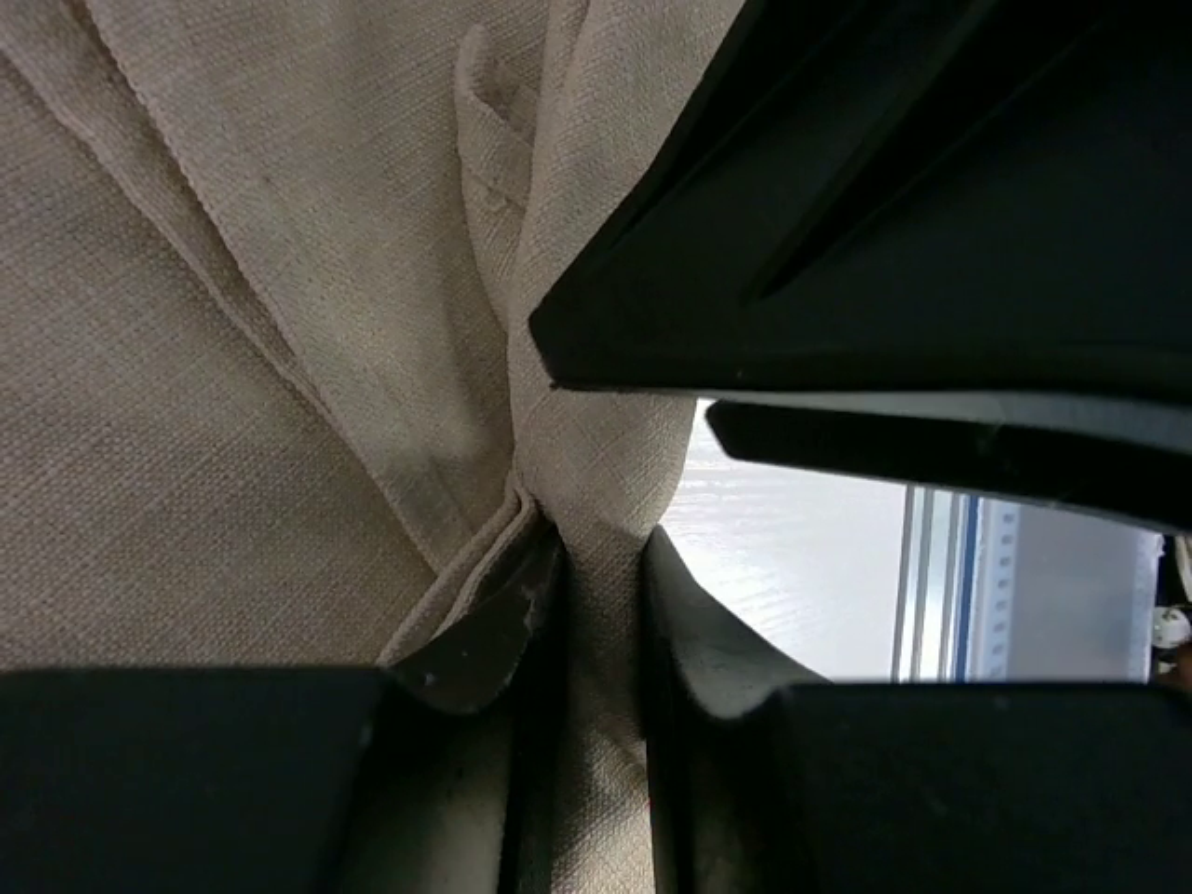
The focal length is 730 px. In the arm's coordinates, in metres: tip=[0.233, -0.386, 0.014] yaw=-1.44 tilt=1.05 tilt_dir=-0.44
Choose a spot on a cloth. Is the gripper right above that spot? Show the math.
Cloth: at (291, 222)
Where the gripper would land: (564, 534)
Offset right in the image: about -0.058 m
Offset up in the image: about 0.055 m
Image right, in the arm's axes = (cos(yaw), sin(yaw)) = (cos(-1.44), sin(-1.44)) = (0.130, -0.991)
Image up, in the arm's axes = (-sin(yaw), cos(yaw)) = (0.991, 0.130)
Move = offset right * image right + offset up * image up = -0.058 * (0.130, -0.991) + 0.055 * (0.991, 0.130) = (0.047, 0.065) m
Goal = tip + move = (0.233, -0.386) + (0.047, 0.065) = (0.280, -0.321) m
Distance to move = sqrt(0.047^2 + 0.065^2) = 0.080 m
Lined up (within 0.02 m)? 0.080 >= 0.02, so no
